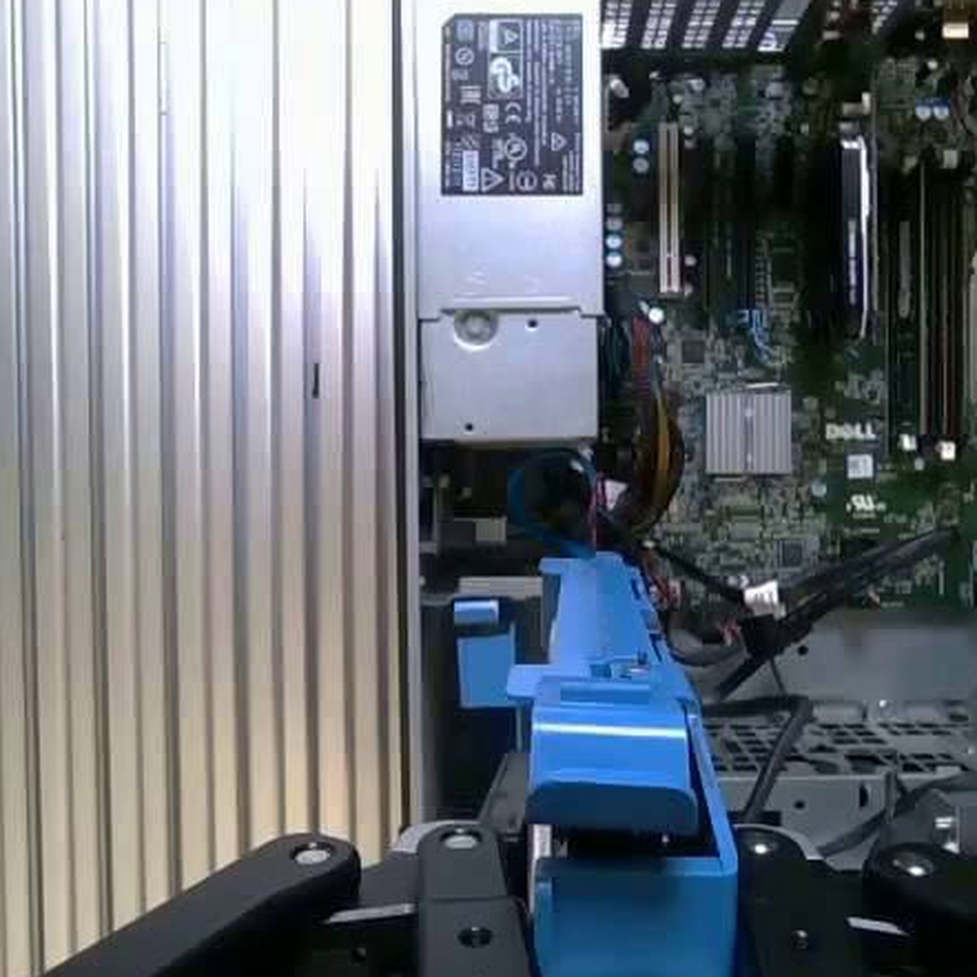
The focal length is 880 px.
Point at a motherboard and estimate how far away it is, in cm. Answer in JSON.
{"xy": [851, 426], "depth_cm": 45.0}
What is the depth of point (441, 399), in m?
0.309
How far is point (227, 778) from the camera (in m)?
0.479
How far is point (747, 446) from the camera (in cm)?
44.4
